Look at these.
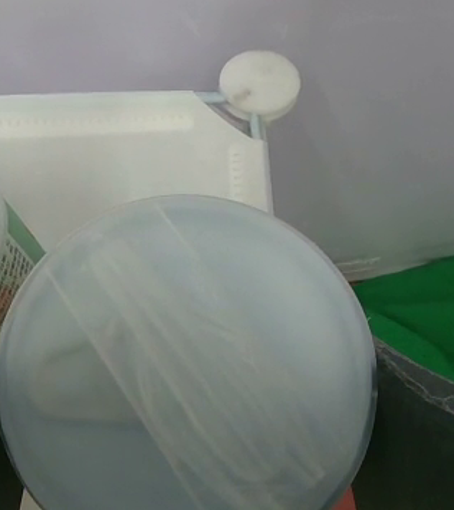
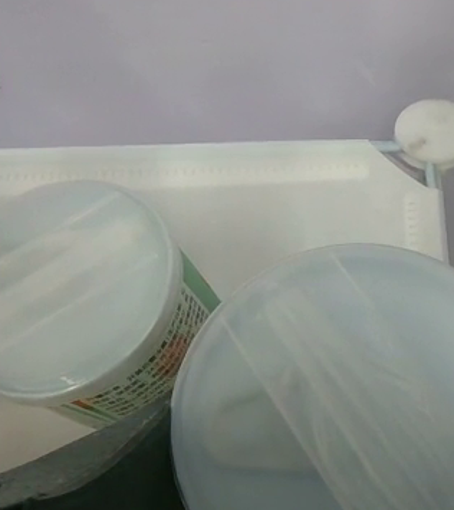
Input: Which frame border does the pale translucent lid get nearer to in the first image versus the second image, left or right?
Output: left
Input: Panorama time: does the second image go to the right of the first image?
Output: no
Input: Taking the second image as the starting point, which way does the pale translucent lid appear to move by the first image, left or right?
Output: left
